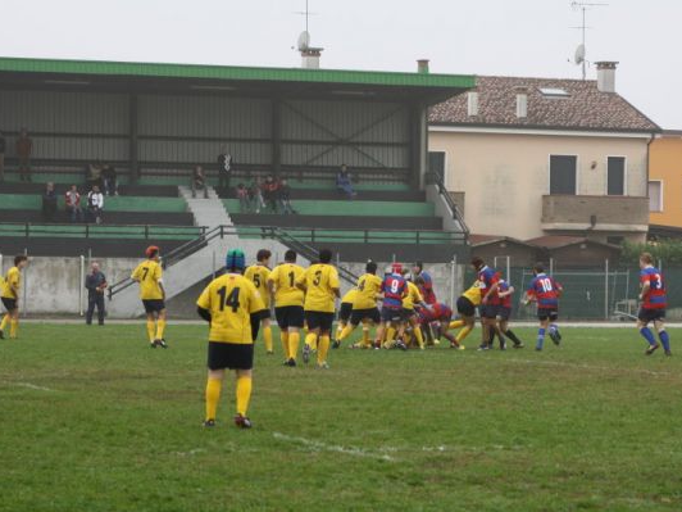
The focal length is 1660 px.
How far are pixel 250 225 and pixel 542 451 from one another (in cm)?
4291

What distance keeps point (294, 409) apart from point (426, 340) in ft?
50.7

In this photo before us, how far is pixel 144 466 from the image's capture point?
13251 millimetres

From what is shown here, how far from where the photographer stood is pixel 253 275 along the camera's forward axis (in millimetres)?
28360

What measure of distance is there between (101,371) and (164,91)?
39.5 m

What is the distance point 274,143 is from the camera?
63279 mm

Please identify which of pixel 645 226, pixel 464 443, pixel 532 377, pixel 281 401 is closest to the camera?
pixel 464 443

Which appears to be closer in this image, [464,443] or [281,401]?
[464,443]

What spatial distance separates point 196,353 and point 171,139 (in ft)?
113

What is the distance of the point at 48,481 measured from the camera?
40.5 feet

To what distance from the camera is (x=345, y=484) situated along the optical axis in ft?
40.6

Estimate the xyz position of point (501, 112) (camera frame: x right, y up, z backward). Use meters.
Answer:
(7.53, 6.72, -77.49)

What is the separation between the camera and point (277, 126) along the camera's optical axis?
63.4 m

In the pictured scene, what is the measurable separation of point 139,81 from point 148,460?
47954mm

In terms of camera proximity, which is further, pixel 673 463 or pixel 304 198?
pixel 304 198

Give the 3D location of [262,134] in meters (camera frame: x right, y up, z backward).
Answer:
(-3.03, 4.68, -63.72)

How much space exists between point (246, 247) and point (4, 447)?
38864mm

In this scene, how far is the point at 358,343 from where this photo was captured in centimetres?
3362

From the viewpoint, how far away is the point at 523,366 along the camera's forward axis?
26051 mm

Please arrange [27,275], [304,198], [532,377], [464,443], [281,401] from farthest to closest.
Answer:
[304,198]
[27,275]
[532,377]
[281,401]
[464,443]

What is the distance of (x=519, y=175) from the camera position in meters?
75.9

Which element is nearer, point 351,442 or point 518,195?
point 351,442

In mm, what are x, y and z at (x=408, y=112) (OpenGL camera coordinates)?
(2645, 5643, -65102)
